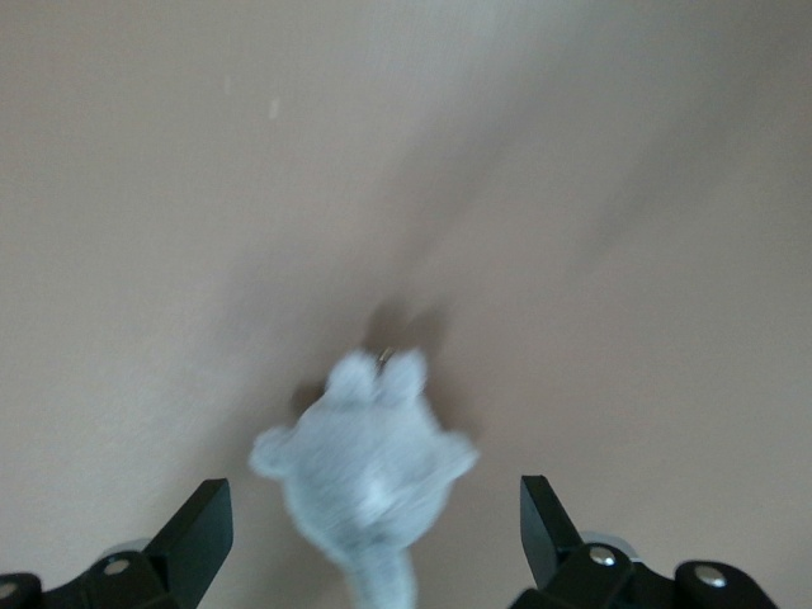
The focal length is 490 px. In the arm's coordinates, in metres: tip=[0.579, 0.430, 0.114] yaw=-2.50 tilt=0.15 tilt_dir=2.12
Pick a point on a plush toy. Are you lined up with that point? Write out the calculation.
Plush toy: at (368, 466)
Going straight down, the gripper lands at: (386, 388)
Gap right in the picture ≈ -0.008 m
Gap up in the picture ≈ -0.024 m
Picture right, in the arm's axes = (cos(yaw), sin(yaw)) = (cos(-2.50), sin(-2.50)) = (-0.801, -0.598)
Picture up, in the arm's axes = (-sin(yaw), cos(yaw)) = (0.598, -0.801)
Move = gap right × picture right + gap up × picture up = -0.008 × (-0.801, -0.598) + (-0.024) × (0.598, -0.801) = (-0.008, 0.024) m
New position = tip + move = (0.579, 0.430) + (-0.008, 0.024) = (0.571, 0.454) m
Distance to move = √((-0.008)² + 0.024²) = 0.025 m
Lined up (within 0.02 m)? 0.025 ≥ 0.02, so no
